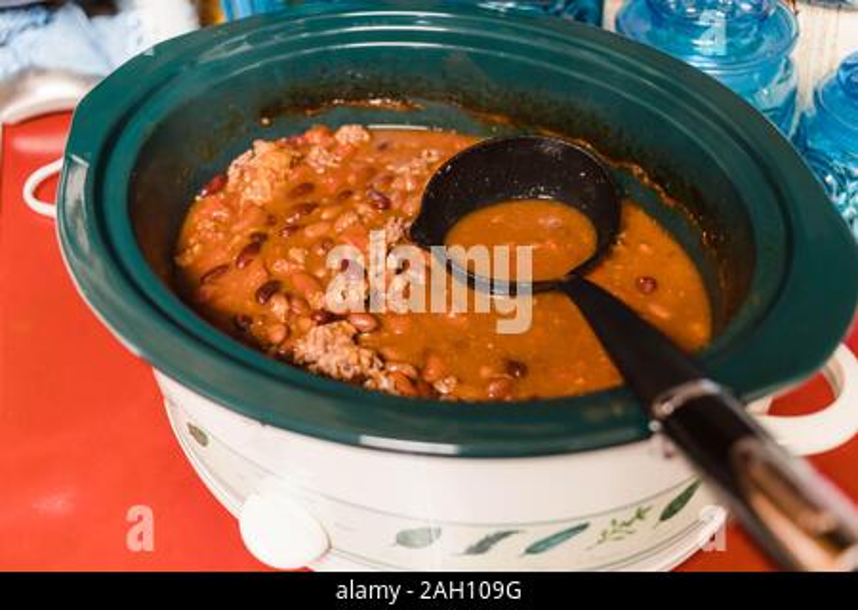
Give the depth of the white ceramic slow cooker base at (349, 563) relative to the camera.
28.4 in
